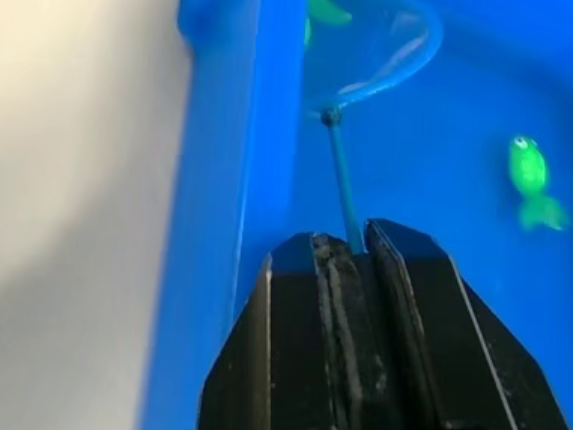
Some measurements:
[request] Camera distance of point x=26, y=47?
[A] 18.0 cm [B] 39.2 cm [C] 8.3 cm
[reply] [A] 18.0 cm
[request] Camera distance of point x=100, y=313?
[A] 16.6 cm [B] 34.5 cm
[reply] [A] 16.6 cm
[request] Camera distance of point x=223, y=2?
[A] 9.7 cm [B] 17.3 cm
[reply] [B] 17.3 cm
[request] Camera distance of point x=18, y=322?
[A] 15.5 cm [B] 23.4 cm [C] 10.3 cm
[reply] [A] 15.5 cm
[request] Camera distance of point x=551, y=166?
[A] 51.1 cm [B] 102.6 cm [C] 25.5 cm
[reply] [C] 25.5 cm
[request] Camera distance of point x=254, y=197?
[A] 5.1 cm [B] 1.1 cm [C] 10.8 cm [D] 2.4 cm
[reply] [C] 10.8 cm
